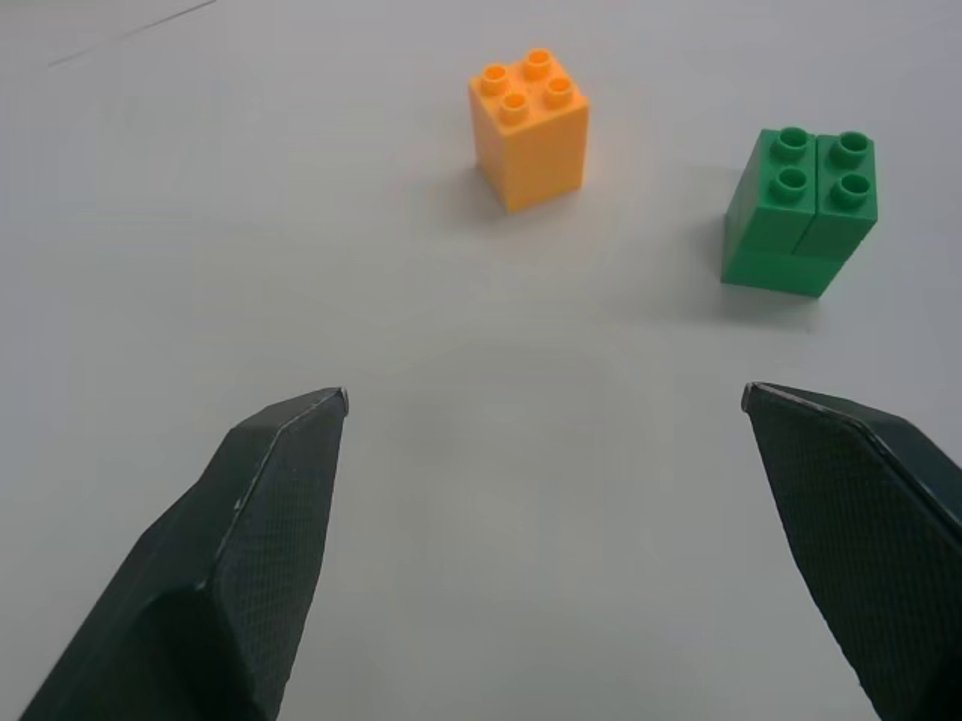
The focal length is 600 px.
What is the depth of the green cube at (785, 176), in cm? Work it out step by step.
Physical size ≈ 3.5 cm
Opposite edges: (754, 250), (805, 131)
Size in the image = √((805 - 754)² + (250 - 131)²) = 129 px
Distance from the camera = focal length · physical size / size in the image = 600 · 3.5 / 129 = 16.3 cm
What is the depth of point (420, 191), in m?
0.212
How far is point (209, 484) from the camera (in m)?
0.065
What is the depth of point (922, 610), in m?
0.062
